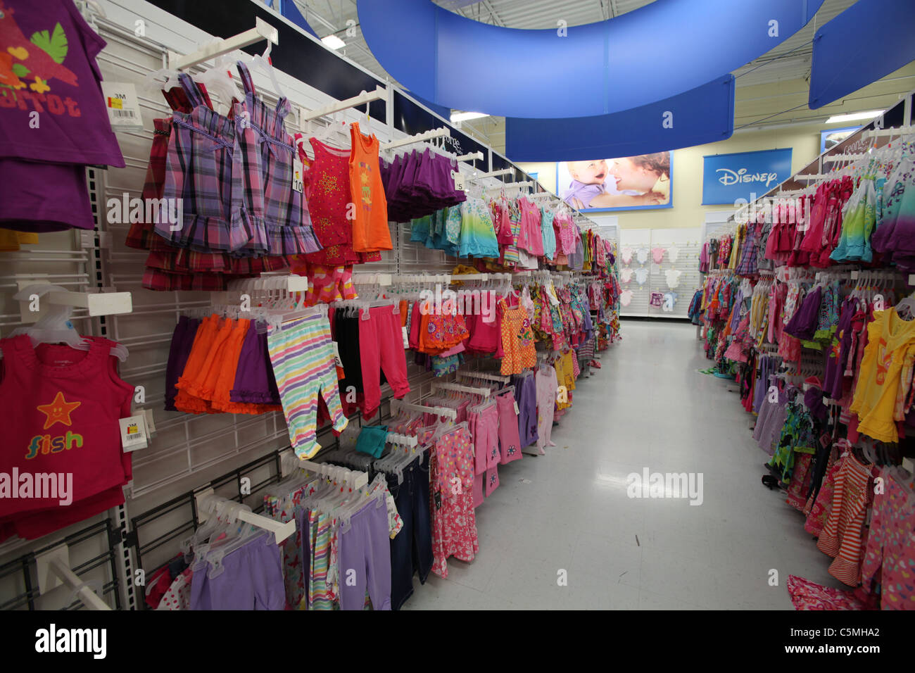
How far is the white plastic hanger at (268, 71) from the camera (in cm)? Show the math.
Endpoints: (268, 40), (282, 98)
Physical size ≈ 25.4 cm
Size in the image = √((282 − 268)² + (98 − 40)²) = 60 px
Focal length ≈ 420 px
Distance = focal length × physical size / size in the image = 420 × 25.4 / 60 = 177.8 cm
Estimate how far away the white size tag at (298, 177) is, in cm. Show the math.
Endpoints: (298, 158), (298, 192)
Physical size ≈ 14.1 cm
Size in the image = 192 − 158 = 34 px
Distance = focal length × physical size / size in the image = 420 × 14.1 / 34 = 174.2 cm
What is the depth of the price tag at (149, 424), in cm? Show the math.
Endpoints: (145, 409), (152, 437)
Physical size ≈ 10.4 cm
Size in the image = √((152 − 145)² + (437 − 409)²) = 29 px
Distance = focal length × physical size / size in the image = 420 × 10.4 / 29 = 150.6 cm
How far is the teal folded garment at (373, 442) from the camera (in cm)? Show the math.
Endpoints: (375, 425), (375, 458)
Physical size ≈ 19.7 cm
Size in the image = 458 − 425 = 33 px
Distance = focal length × physical size / size in the image = 420 × 19.7 / 33 = 250.7 cm
